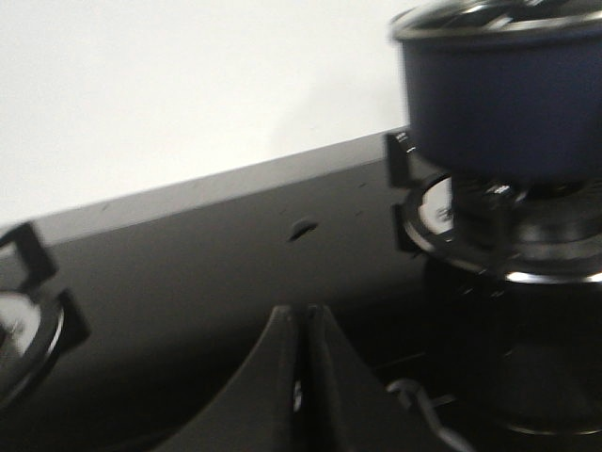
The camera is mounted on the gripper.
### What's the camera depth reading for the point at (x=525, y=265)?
27.9 centimeters

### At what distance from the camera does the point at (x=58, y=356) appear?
30.5 centimeters

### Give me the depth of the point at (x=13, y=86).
46.0 centimeters

